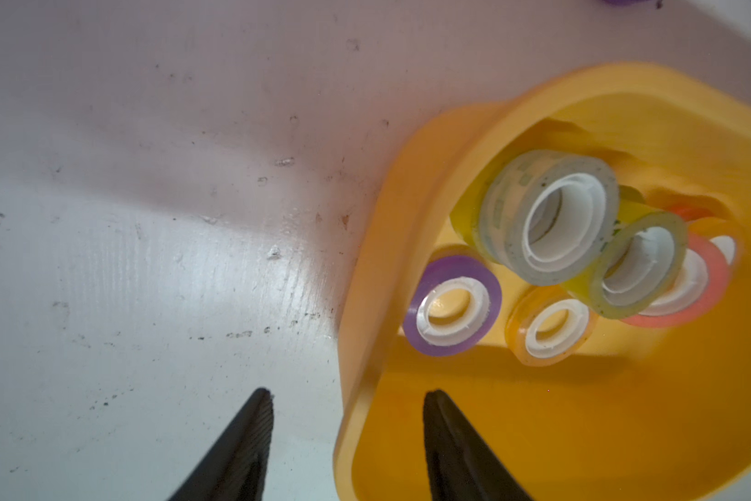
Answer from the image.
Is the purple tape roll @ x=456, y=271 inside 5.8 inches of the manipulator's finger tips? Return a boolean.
true
